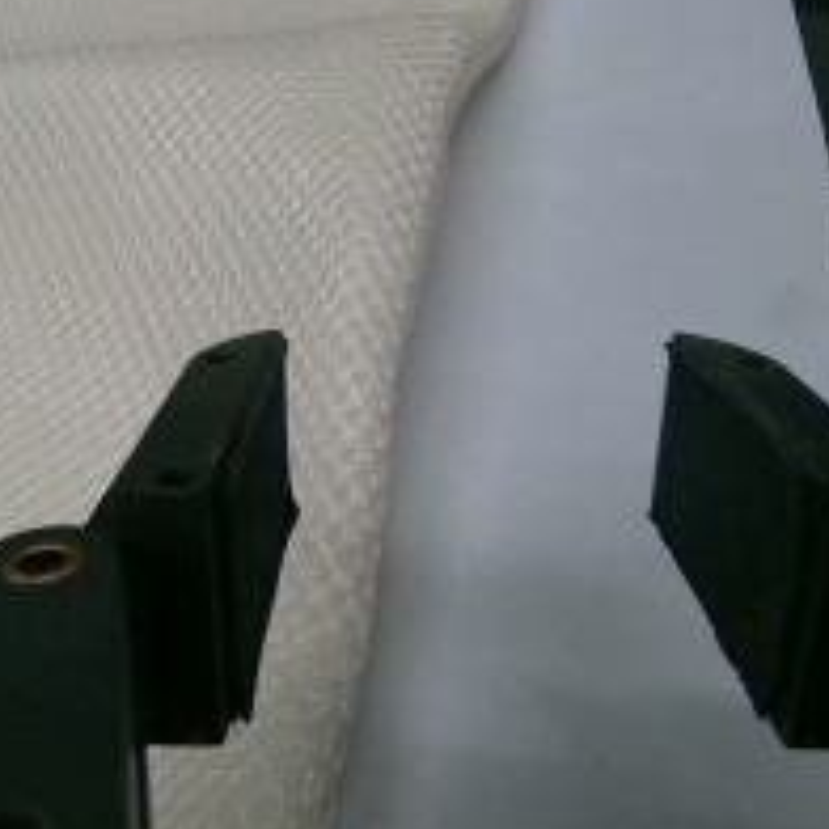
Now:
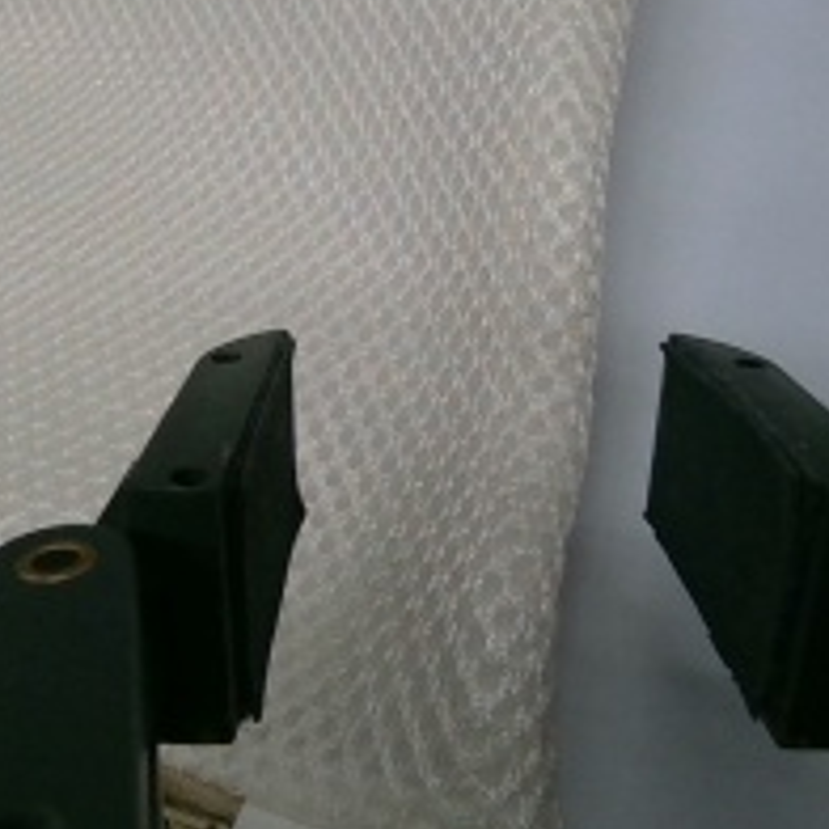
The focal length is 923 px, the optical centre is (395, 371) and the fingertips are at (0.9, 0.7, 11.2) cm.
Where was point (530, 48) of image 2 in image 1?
[326, 274]
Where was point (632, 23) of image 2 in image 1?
[419, 254]
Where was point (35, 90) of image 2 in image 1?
out of view
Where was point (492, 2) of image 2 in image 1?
[297, 234]
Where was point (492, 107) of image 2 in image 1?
[302, 324]
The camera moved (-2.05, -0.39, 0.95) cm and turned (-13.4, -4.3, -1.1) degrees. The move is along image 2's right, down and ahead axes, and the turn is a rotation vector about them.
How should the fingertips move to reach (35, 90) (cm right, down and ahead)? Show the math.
In image 1: out of view, so can't triangulate
Estimated depth ~ 19.5 cm
Right of the camera = (x - centre x) * depth / focal length = (35 - 395) * 19.5 / 923 = -7.6 cm
Down from the camera = (y - centre y) * depth / focal length = (90 - 371) * 19.5 / 923 = -5.9 cm
Offset = (right, down, depth) - fingertips = (-7.6, -5.9, 19.5) - (0.9, 0.7, 11.2) = (-8.5, -6.6, 8.3) cm
Between the fingers? no
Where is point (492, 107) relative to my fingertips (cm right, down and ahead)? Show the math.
In image 1: (302, 324)
Lens distortion: small
Corrected for the turn = (302, 324) rotated by (13.4, 4.3, 1.1) degrees = (373, 100)
Shift in x = 373 - 492 = -119 px
Pixels from centre = 373 - 395 = -22 px
Depth = (focal length * move right - pixels from centre * move ahead) / shift = (923 * (-2.05) - (-22) * 0.95) / (-119) = (-1892.15 - (-20.9)) / (-119) = -1871.25 / (-119) = 15.7 cm
Right of the camera = (x - centre x) * depth / focal length = (492 - 395) * 15.7 / 923 = 1.6 cm
Down from the camera = (y - centre y) * depth / focal length = (107 - 371) * 15.7 / 923 = -4.5 cm
Offset = (right, down, depth) - fingertips = (1.6, -4.5, 15.7) - (0.9, 0.7, 11.2) = (0.7, -5.2, 4.5) cm
Between the fingers? no
